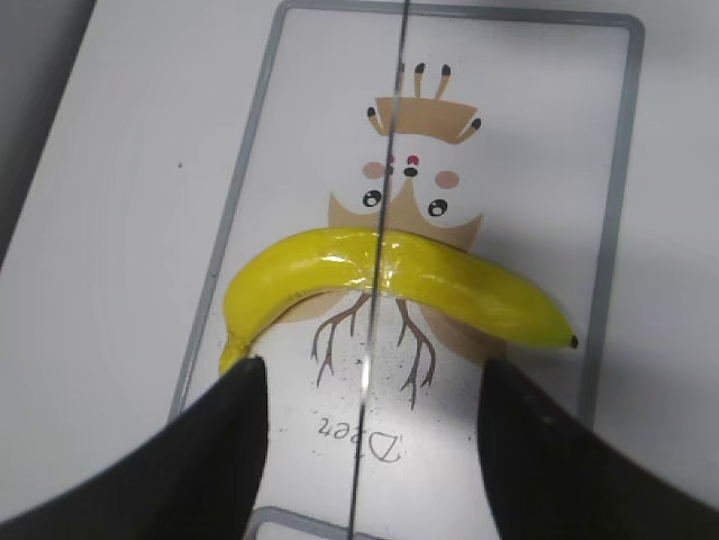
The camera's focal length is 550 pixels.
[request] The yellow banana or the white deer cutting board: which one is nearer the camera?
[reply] the yellow banana
